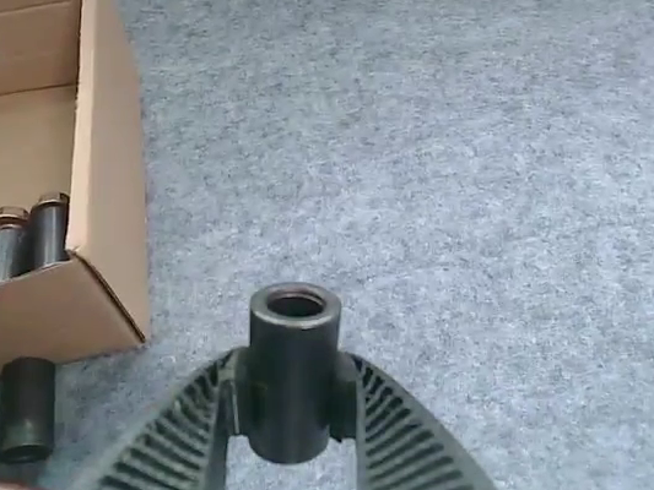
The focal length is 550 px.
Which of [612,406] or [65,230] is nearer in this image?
[612,406]

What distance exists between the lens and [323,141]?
29.6 centimetres

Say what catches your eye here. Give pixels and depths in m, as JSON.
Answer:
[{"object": "cardboard box", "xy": [107, 189], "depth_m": 0.218}, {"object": "spare sleeve", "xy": [26, 410], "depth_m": 0.200}, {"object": "black sleeve", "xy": [291, 374], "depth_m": 0.110}]

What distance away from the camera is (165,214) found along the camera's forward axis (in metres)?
0.273

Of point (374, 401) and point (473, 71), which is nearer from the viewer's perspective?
point (374, 401)

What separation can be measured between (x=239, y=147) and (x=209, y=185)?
0.097 ft

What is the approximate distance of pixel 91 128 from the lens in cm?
21.3

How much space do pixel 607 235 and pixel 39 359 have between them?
0.793 ft

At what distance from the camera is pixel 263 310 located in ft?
0.359

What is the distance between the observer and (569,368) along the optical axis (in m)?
0.211

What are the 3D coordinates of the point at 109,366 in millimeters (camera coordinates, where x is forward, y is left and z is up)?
(224, 86, -49)

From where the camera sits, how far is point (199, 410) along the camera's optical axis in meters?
0.103

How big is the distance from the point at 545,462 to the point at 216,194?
189 millimetres

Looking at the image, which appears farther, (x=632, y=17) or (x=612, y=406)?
(x=632, y=17)

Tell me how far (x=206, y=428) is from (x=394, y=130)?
0.227 metres

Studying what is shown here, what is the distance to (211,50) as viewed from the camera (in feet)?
1.162

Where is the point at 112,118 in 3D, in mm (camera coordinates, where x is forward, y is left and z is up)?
(249, 93, 55)

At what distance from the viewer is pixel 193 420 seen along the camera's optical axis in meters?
0.100
